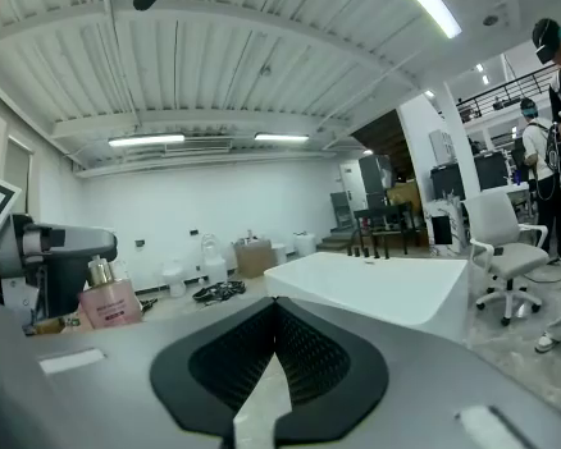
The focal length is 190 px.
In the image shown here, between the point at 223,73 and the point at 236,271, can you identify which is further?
the point at 236,271

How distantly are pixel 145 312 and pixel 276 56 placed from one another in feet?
12.541

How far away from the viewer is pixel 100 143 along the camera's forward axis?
2.495 m

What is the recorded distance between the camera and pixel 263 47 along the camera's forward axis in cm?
158.4

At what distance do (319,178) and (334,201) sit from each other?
777 mm

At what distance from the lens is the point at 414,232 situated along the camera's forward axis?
122.59 inches

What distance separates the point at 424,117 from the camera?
3.418 meters

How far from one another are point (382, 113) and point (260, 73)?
2469mm

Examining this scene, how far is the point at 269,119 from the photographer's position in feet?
9.712

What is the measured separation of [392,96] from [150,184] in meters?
4.940

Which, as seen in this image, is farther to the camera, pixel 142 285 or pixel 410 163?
pixel 410 163

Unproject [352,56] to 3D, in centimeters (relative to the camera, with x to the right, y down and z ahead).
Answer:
(83.6, -188.3, 167.3)

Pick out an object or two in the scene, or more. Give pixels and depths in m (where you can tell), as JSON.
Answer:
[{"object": "bottle", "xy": [110, 301], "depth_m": 0.178}, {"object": "bathtub", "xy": [382, 287], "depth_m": 1.005}, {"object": "office chair", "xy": [505, 236]}]

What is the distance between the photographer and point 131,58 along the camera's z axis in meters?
1.223

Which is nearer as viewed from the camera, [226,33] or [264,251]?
[226,33]

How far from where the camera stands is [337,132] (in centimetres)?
414.2

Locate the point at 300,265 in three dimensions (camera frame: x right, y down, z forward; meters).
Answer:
(0.189, 0.392, 1.843)

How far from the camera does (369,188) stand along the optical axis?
3.999m
